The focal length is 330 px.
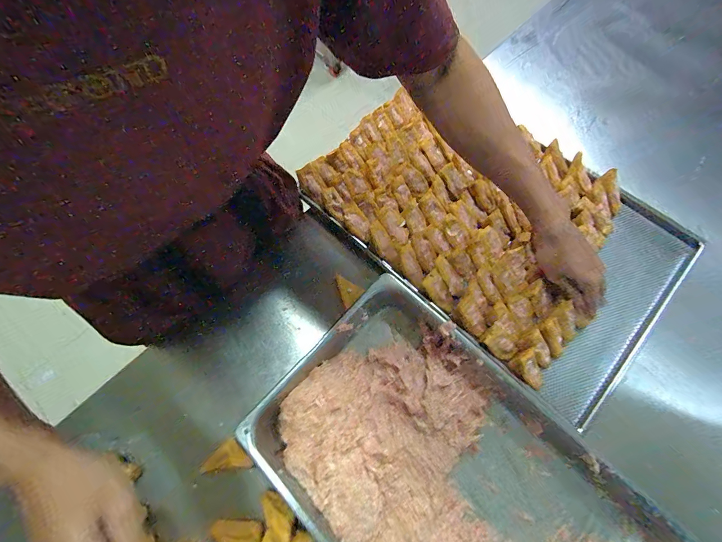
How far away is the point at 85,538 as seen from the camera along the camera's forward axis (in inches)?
10.64

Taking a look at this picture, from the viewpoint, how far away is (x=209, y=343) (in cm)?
57.4

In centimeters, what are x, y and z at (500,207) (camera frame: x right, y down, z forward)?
(25.8, -11.7, 59.3)

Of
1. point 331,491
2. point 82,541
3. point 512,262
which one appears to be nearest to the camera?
point 82,541

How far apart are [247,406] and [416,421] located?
0.917 feet

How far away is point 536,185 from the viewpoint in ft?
1.299

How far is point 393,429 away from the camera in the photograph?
47.9cm

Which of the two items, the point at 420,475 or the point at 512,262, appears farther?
the point at 512,262

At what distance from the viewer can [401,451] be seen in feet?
1.522

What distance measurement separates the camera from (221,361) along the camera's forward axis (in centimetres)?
57.2

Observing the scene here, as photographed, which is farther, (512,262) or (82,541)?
(512,262)

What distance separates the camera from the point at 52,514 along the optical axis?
26.8 centimetres

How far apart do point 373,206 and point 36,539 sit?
0.538 m

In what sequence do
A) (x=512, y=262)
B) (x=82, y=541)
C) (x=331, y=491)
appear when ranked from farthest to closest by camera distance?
1. (x=512, y=262)
2. (x=331, y=491)
3. (x=82, y=541)

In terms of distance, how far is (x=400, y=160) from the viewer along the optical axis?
0.629 meters

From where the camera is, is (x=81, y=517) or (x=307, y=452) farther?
(x=307, y=452)

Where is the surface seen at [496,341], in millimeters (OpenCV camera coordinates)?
(204, 106, 488)

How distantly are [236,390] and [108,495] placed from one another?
0.871 ft

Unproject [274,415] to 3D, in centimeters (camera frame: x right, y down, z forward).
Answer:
(-13.2, 21.8, 50.1)

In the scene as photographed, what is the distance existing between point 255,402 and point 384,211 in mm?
394

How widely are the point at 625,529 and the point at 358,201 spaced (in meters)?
0.607

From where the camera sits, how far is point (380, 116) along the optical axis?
649 mm

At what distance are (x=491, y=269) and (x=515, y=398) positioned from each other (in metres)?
0.205
